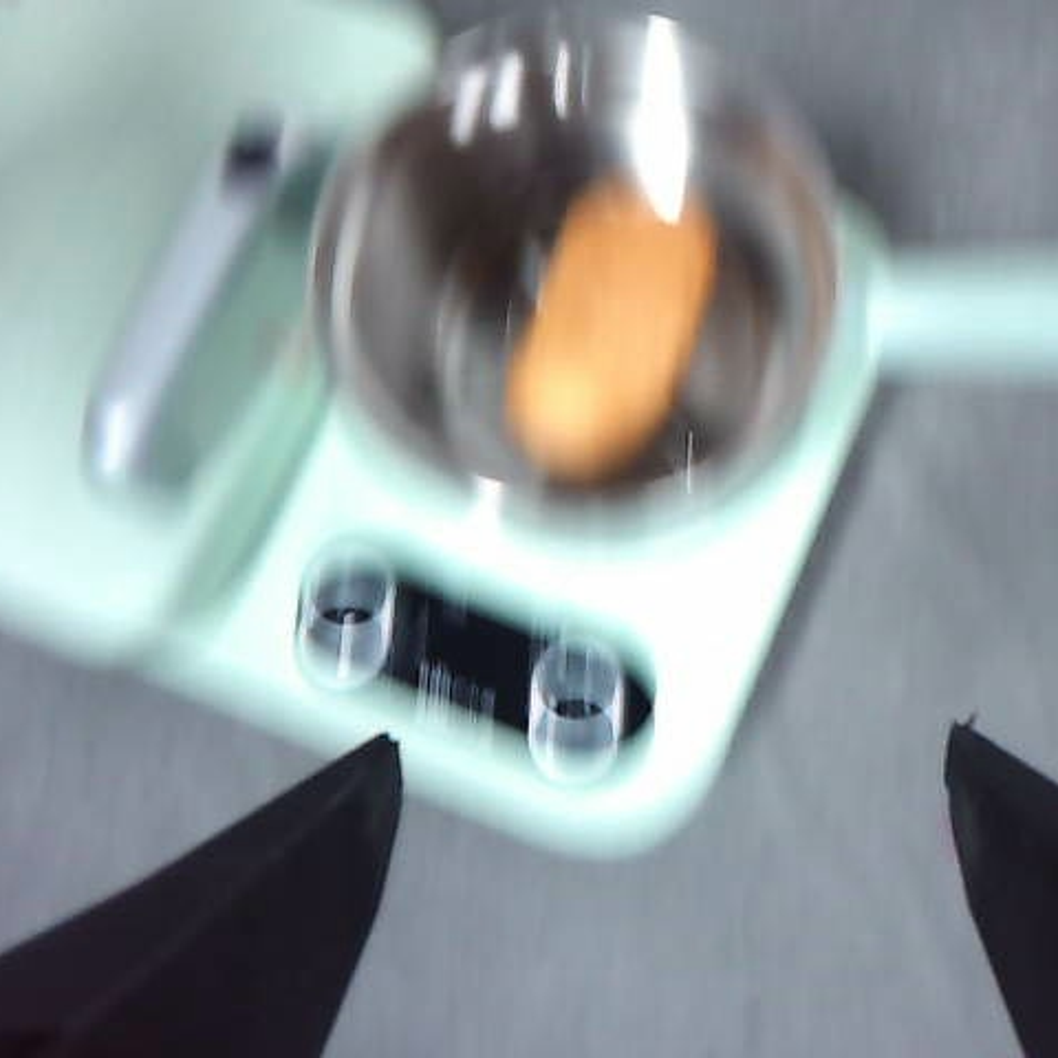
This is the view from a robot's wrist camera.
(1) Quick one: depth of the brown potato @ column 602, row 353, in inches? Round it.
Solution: Its depth is about 11 in.
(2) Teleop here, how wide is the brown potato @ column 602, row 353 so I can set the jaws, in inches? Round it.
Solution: Something like 2 in.
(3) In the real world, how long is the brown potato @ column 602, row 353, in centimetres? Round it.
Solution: Best guess, 9 cm.
